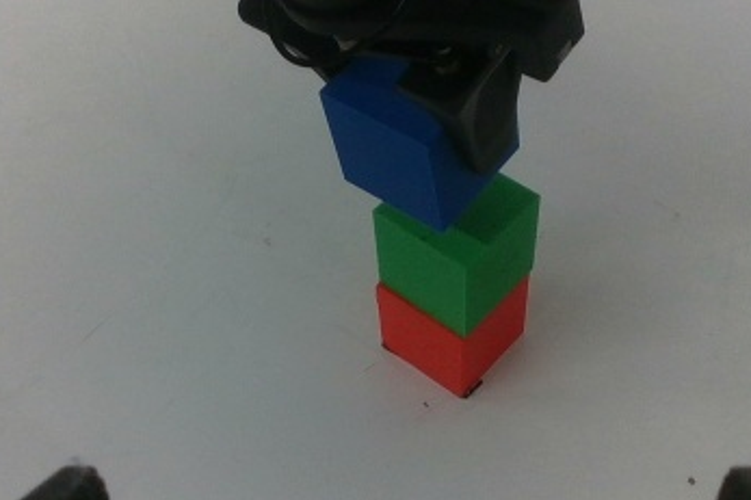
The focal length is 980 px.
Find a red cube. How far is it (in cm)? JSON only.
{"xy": [449, 340], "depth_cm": 43.2}
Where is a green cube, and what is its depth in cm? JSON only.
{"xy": [459, 256], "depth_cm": 38.5}
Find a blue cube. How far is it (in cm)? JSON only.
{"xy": [405, 139], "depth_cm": 32.9}
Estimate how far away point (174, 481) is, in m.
0.456
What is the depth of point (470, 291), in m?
0.395
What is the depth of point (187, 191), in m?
0.559
